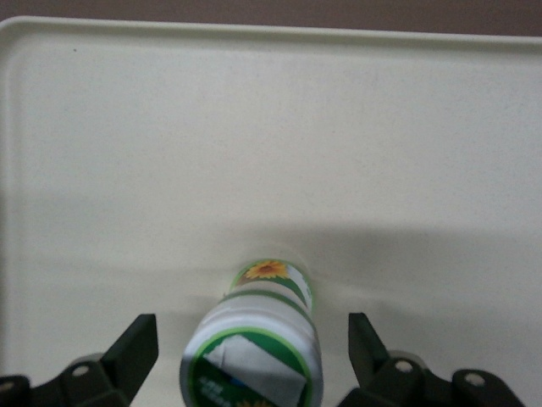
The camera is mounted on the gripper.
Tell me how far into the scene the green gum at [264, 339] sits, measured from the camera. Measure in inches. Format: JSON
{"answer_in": 4.6}
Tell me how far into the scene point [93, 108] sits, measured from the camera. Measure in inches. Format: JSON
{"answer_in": 7.9}
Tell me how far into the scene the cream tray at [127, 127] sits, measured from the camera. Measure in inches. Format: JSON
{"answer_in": 7.9}
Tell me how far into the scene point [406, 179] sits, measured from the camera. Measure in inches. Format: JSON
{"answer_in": 7.4}
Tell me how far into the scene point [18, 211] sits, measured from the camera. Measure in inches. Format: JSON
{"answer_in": 8.3}
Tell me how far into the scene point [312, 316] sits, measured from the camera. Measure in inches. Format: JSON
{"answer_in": 7.9}
